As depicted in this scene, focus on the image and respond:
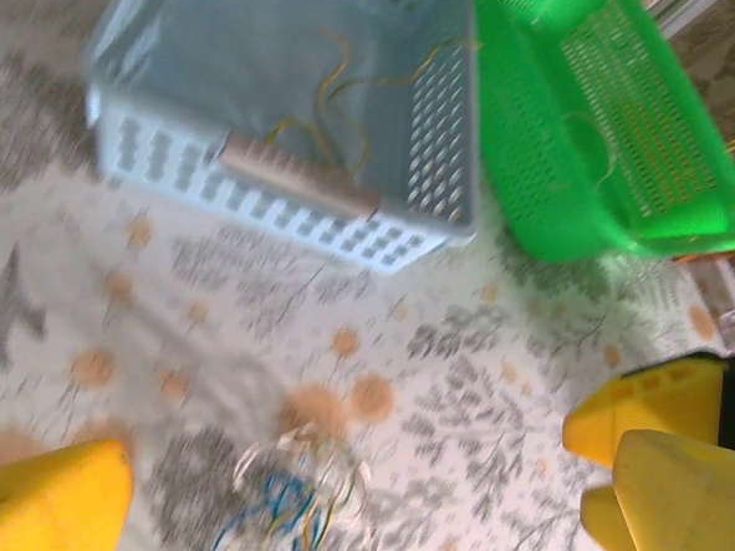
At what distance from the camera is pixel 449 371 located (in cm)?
33.3

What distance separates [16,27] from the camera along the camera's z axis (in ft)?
0.92

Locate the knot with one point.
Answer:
[286, 506]

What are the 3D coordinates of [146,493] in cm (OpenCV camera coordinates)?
(-10.3, 10.1, 22.0)

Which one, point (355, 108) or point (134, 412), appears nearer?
point (134, 412)

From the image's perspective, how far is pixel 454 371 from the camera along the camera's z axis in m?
0.34

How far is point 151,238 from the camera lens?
26.9cm

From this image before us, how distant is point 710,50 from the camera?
671mm

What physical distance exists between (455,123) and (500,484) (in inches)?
9.53

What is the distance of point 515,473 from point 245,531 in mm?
185

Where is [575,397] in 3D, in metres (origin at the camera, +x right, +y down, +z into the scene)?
(0.164, 0.097, 0.382)

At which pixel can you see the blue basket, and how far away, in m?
[427, 133], 0.361 m

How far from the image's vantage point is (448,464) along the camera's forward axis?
303mm

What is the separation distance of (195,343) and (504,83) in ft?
1.00

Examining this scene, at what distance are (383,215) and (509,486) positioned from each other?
0.668ft

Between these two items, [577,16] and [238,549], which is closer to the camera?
[238,549]

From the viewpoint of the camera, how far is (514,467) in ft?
1.07

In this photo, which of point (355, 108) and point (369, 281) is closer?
point (369, 281)

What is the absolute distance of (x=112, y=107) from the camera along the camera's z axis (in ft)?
0.70
